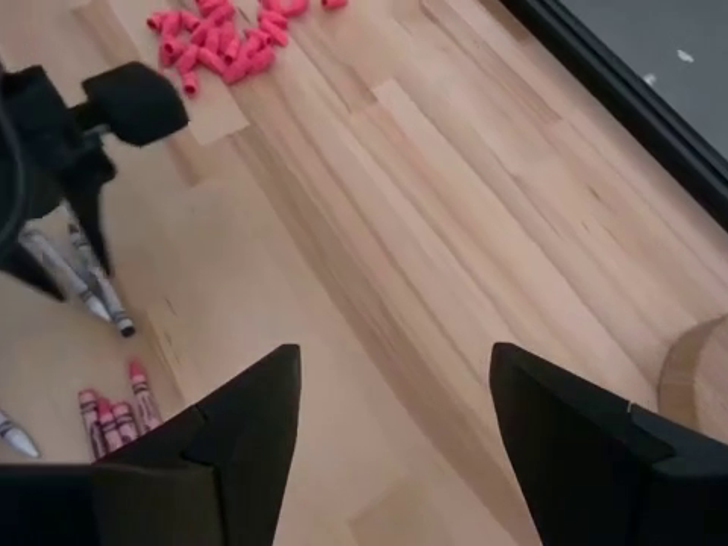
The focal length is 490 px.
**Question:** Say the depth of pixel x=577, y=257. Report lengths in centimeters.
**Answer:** Roughly 35.2 cm.

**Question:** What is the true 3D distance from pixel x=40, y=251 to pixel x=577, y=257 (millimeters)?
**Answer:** It comes to 368 mm.

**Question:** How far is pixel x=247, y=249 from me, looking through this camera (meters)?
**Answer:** About 0.333 m.

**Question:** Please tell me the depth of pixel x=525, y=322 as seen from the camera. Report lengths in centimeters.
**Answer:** 33.0 cm, roughly.

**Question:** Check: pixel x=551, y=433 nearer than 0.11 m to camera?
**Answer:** yep

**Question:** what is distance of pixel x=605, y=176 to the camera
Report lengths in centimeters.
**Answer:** Its depth is about 38.0 cm.

